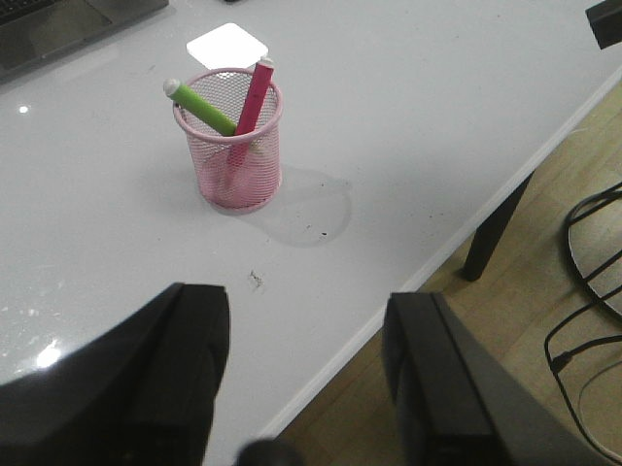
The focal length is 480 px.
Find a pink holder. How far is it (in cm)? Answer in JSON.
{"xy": [236, 167], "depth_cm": 39.8}
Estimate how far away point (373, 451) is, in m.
0.993
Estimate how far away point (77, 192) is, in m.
0.454
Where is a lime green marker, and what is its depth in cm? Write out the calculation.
Position in the image: (176, 91)
Opposite edges: (164, 82), (234, 131)
Span in pixels = √((234 - 164)² + (131 - 82)²) = 85 px
True span ≈ 7.2 cm
Distance from the camera = focal length × true span / span in pixels = 480 × 7.2 / 85 = 40.7 cm
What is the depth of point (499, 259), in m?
1.297
